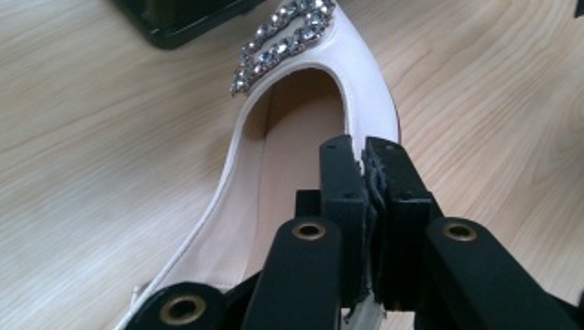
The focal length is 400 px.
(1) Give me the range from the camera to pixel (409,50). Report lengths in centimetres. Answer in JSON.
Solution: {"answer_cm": 30.0}
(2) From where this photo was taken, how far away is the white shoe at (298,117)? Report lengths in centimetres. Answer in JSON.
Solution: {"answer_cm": 18.6}
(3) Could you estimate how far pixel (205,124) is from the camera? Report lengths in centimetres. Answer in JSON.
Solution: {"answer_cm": 23.3}
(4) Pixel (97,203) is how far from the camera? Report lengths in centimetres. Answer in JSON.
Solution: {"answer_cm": 20.3}
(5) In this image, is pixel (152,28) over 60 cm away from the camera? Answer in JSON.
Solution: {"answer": false}
